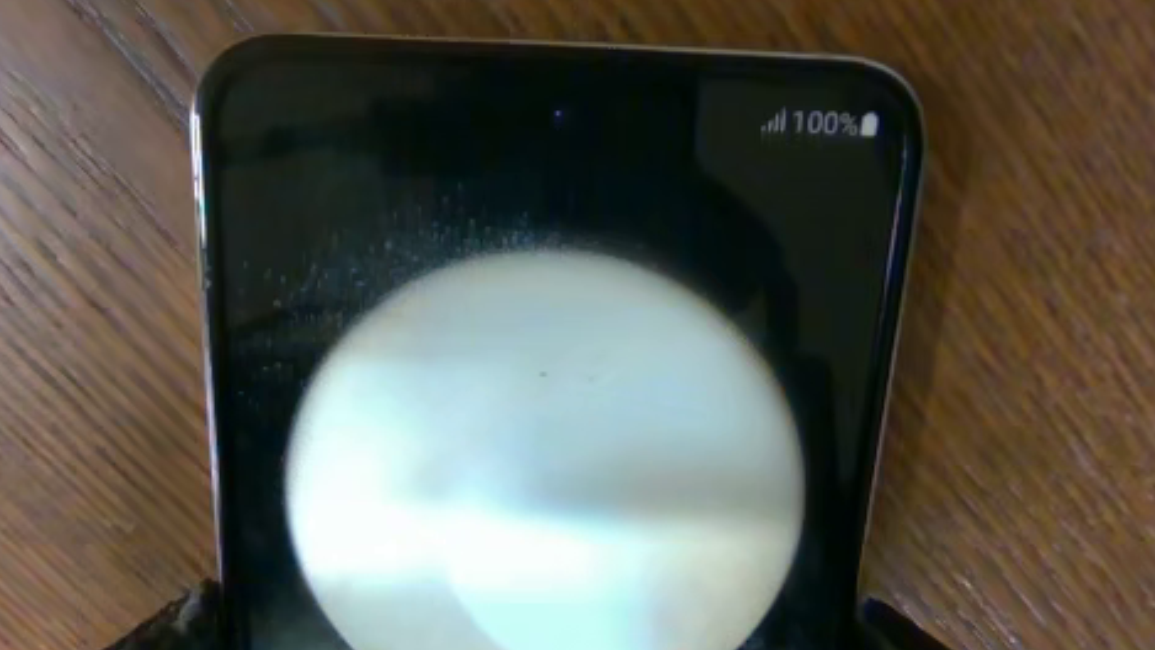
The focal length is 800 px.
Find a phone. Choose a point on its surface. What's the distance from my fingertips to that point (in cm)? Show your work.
Where the fingertips would meet: at (542, 642), depth ≈ 9.5 cm
Phone: at (688, 176), depth ≈ 8.1 cm
Ahead = object depth - fingertip depth = 8.1 - 9.5 = -1.4 cm
Right of the fingertips ≈ 1.5 cm
Down from the fingertips ≈ -5.2 cm
Distance = √(ahead² + right² + down²) = √((-1.4)² + 1.5² + (-5.2)²) = 5.6 cm
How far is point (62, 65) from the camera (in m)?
0.086
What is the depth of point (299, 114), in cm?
8.0
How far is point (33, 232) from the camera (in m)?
0.090
